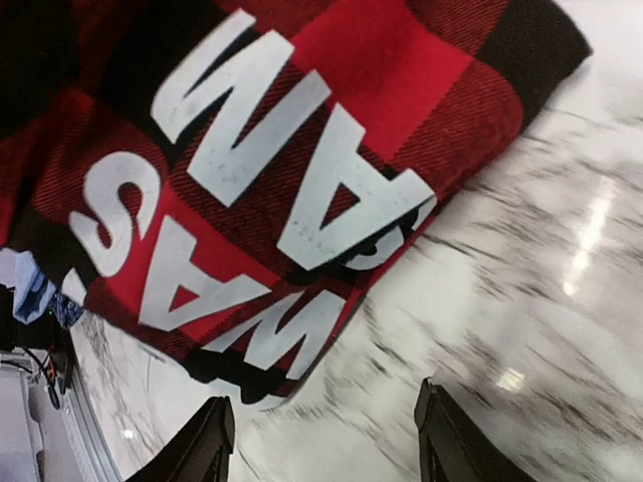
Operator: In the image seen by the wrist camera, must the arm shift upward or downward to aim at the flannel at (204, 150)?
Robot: up
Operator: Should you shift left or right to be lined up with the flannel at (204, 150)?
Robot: left
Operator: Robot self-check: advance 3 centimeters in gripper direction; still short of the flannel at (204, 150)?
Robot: Nope
